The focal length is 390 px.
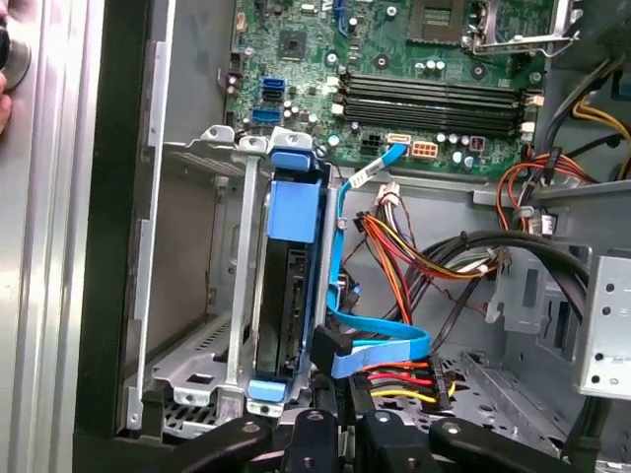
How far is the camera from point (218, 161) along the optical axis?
0.783ft

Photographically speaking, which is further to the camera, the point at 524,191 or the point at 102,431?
the point at 524,191

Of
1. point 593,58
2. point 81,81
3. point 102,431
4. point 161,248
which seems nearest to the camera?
point 102,431

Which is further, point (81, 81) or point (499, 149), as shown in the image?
point (81, 81)

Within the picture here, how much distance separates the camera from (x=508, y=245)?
0.825 feet

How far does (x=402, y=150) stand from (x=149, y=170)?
0.566 ft

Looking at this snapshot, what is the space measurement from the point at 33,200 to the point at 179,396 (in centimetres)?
27.8

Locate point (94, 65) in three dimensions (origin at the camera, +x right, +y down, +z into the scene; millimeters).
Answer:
(-197, -157, 343)

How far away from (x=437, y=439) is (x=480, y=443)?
0.037 ft

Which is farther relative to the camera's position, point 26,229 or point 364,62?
point 26,229

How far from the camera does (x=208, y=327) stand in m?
0.280

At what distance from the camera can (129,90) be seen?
0.164m

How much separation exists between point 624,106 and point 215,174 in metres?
0.334

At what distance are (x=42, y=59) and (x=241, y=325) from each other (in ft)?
1.088

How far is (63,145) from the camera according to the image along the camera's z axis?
34.8cm

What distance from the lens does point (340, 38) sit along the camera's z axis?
0.313 metres

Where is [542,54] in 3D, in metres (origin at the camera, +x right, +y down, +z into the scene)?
(0.177, -0.145, 0.300)

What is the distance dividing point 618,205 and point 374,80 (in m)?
0.189

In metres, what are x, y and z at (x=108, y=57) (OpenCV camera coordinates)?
(-0.087, -0.078, 0.163)

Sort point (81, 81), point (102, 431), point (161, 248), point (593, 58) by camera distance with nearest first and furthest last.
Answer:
point (102, 431)
point (161, 248)
point (593, 58)
point (81, 81)

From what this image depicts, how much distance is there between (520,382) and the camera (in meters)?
0.288

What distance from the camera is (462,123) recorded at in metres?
0.304

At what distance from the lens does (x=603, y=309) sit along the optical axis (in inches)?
6.55
